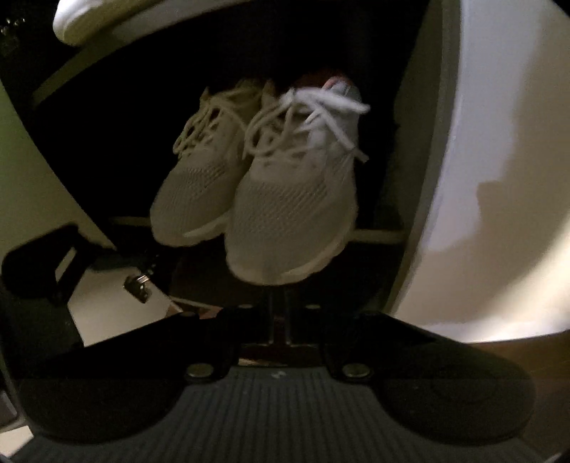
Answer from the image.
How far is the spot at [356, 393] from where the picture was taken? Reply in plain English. Looking through the camera, the spot at [356, 393] is about 4.9 centimeters away.
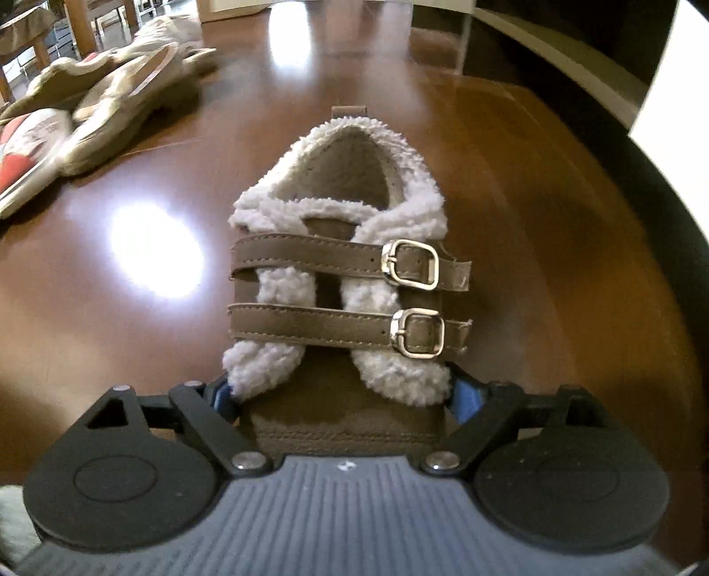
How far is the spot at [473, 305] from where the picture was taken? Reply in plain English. Looking through the camera, the spot at [473, 305] is about 20.8 centimeters away.
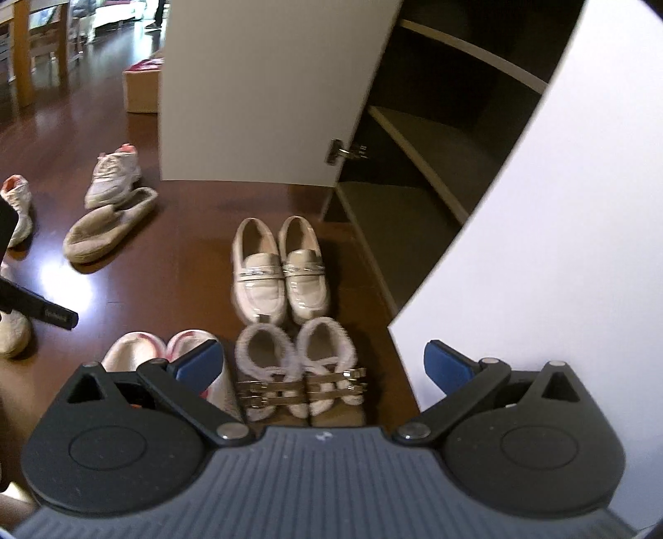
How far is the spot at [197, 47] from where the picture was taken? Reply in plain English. Looking through the camera, the spot at [197, 47] is about 39.1 centimeters away.
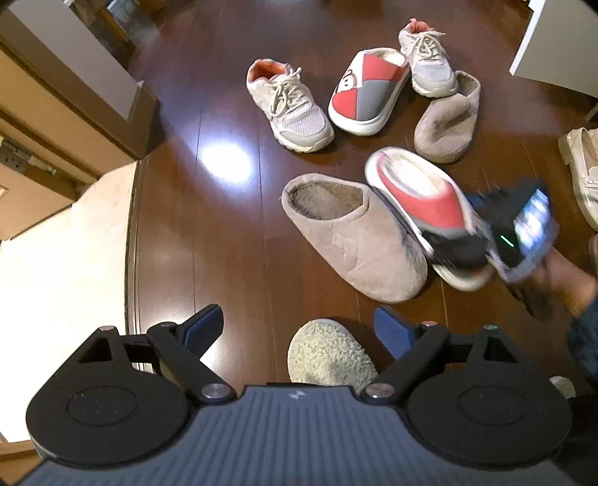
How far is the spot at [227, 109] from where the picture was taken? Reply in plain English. Looking through the camera, the spot at [227, 109] is about 56.2 centimeters away.
